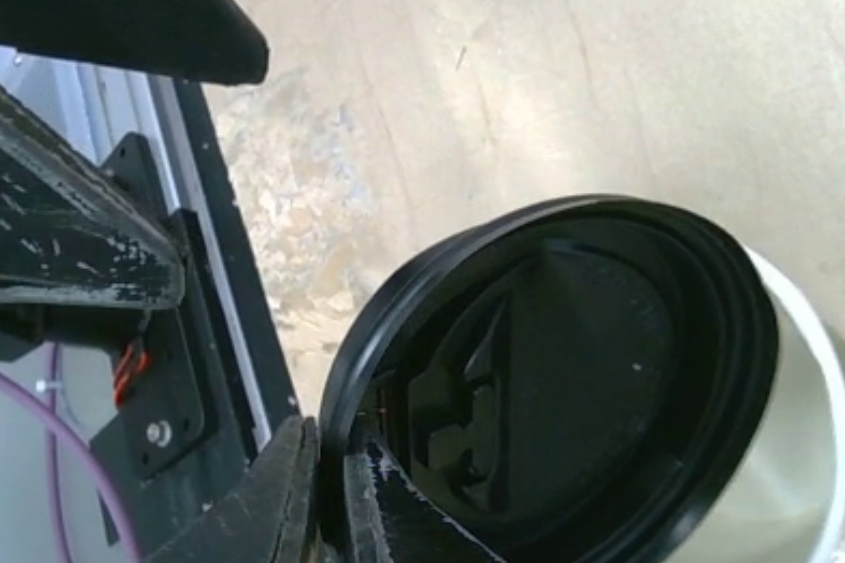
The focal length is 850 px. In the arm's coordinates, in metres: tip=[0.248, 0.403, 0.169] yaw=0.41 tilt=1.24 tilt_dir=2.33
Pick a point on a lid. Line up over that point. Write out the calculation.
Lid: at (564, 372)
Spot straight below the gripper: (331, 435)
Offset right in the picture ≈ 0.025 m
Offset up in the picture ≈ 0.012 m
Picture right, in the arm's axes = (cos(yaw), sin(yaw)) = (cos(0.41), sin(0.41)) = (0.917, 0.399)
Picture up, in the arm's axes = (-sin(yaw), cos(yaw)) = (-0.399, 0.917)
Move = offset right × picture right + offset up × picture up = 0.025 × (0.917, 0.399) + 0.012 × (-0.399, 0.917) = (0.018, 0.021) m
Target = tip + move = (0.248, 0.403) + (0.018, 0.021) = (0.266, 0.424) m
Distance to move = √(0.018² + 0.021²) = 0.028 m
Already lined up (within 0.02 m)? 0.028 ≥ 0.02, so no
